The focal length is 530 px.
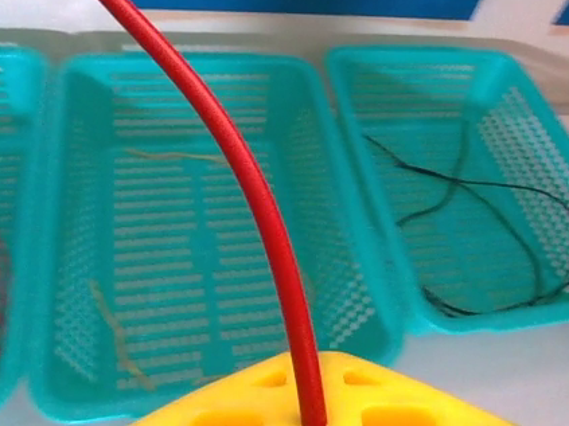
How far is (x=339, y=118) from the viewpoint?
1.793 ft

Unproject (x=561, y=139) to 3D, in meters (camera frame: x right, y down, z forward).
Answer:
(0.311, -0.083, 0.573)

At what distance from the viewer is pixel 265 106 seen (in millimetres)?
596

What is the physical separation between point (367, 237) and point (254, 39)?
0.944 ft

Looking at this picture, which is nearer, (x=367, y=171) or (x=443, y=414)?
(x=443, y=414)

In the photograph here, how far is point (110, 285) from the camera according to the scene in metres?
0.492

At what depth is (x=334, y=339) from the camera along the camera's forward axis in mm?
480

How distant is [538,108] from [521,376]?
30.6 centimetres

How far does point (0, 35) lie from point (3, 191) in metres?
0.159

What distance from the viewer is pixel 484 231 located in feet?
1.983

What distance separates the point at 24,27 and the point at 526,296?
0.593 meters

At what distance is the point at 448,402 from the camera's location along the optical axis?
0.240 feet

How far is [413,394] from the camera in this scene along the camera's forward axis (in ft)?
0.248

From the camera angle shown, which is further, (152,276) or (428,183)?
(428,183)

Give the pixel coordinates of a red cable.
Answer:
(214, 131)

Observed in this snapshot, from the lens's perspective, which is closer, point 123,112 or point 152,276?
point 152,276

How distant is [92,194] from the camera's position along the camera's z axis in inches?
20.61

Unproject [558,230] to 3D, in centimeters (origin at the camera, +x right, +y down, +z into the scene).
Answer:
(30.5, 2.0, 57.4)
